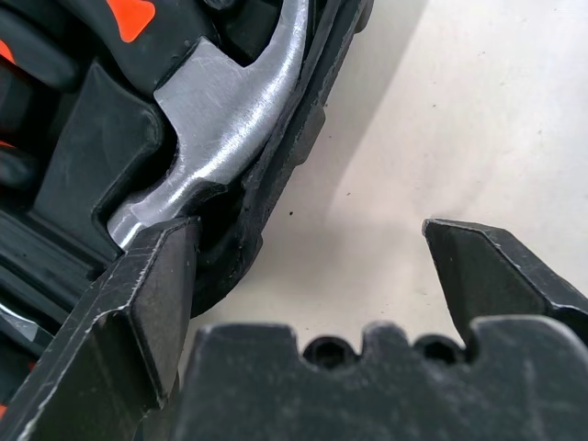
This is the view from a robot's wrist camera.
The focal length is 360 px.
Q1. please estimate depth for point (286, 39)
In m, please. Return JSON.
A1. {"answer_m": 0.092}

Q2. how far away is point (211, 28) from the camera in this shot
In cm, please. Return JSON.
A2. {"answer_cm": 9.9}

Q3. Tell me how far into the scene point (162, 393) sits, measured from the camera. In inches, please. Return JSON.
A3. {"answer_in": 2.7}

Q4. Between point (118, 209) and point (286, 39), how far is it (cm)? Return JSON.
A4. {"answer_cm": 6.8}

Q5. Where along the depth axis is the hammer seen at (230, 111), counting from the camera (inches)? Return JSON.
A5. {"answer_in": 3.8}

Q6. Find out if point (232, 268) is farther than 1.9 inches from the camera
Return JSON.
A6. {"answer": true}

